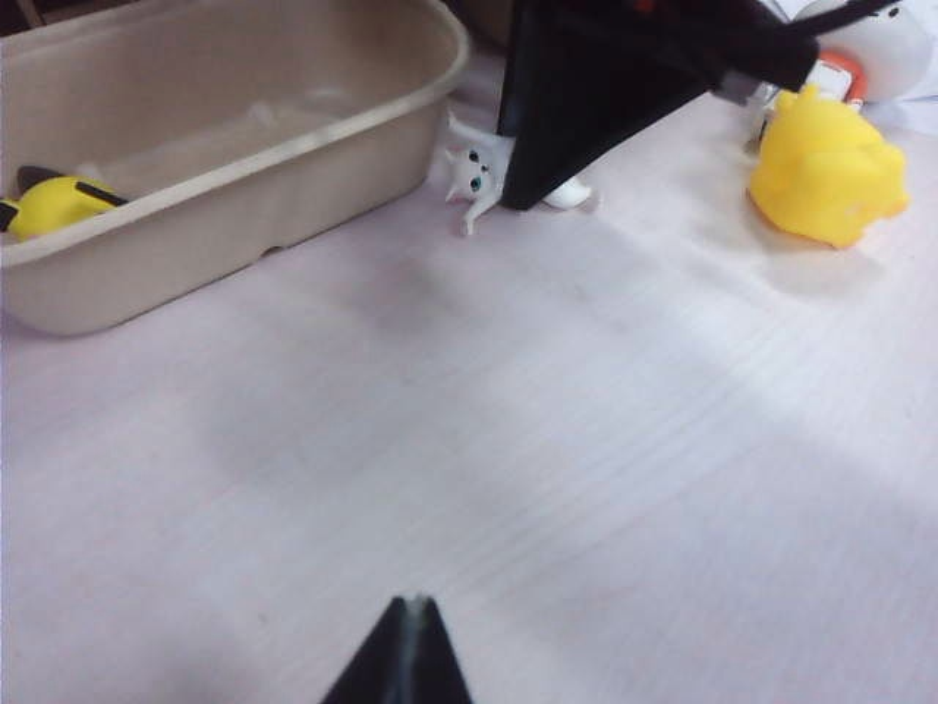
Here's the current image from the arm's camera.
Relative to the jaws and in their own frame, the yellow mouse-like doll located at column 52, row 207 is 4.7 inches left, 0.8 inches up and 5.1 inches forward.
